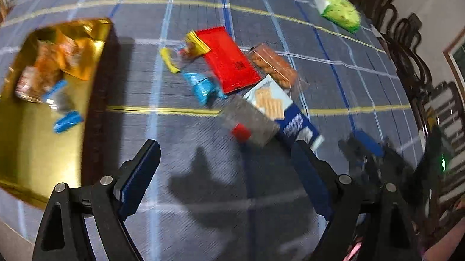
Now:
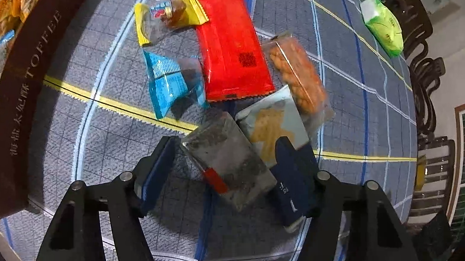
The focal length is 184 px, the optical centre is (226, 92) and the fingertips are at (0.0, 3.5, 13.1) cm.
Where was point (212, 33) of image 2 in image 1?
[215, 56]
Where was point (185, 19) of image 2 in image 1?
[196, 52]
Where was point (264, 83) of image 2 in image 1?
[254, 77]
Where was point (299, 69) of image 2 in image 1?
[273, 62]
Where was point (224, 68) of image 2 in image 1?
[228, 74]
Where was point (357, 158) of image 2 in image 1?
[341, 111]
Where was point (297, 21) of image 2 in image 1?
[264, 33]
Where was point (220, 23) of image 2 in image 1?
[217, 49]
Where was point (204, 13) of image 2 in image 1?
[206, 46]
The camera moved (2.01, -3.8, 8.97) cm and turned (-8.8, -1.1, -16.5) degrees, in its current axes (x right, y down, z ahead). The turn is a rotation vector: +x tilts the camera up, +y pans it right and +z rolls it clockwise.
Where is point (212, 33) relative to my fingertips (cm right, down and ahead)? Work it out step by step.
Match in image 1: (215, 56)
Lens distortion: small
Corrected for the turn = (215, 56) rotated by (8.8, 1.1, 16.5) degrees = (233, 25)
Parallax in x = 233 - 212 = 21 px
Pixels from centre = 233 - 226 = 7 px
Depth = (focal length · move right - pixels from centre · move ahead) / parallax = (184 · 2.01 - 7 · 8.97) / 21 = (369.84 - 62.79) / 21 = 307.05 / 21 = 14.6 cm
Right of the camera ≈ -1.1 cm
Down from the camera ≈ -4.9 cm
From the fingertips = (right, down, depth) - fingertips = (-1.1, -4.9, 14.6) - (0.0, 3.5, 13.1) = (-1.1, -8.4, 1.5) cm
Between the fingers? no
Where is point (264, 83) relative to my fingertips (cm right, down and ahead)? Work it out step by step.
Match in image 1: (254, 77)
Lens distortion: small
Corrected for the turn = (254, 77) rotated by (8.8, 1.1, 16.5) degrees = (266, 58)
Parallax in y = 58 - 83 = -25 px
Pixels from centre = 58 - 92 = -34 px
Depth = (focal length · move down - pixels from centre · move ahead) / parallax = (184 · (-3.8) - (-34) · 8.97) / (-25) = (-699.2 - (-304.98)) / (-25) = -394.22 / (-25) = 15.8 cm
Right of the camera = (x - centre x) · depth / focal length = (264 - 226) · 15.8 / 184 = 3.3 cm
Down from the camera = (y - centre y) · depth / focal length = (83 - 92) · 15.8 / 184 = -0.8 cm
From the fingertips = (right, down, depth) - fingertips = (3.3, -0.8, 15.8) - (0.0, 3.5, 13.1) = (3.3, -4.3, 2.7) cm
Between the fingers? no
